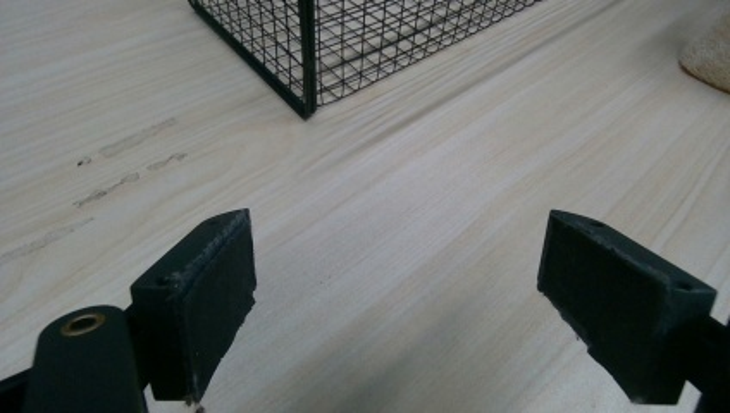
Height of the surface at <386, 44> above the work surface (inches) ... 0.0
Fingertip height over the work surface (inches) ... 2.1
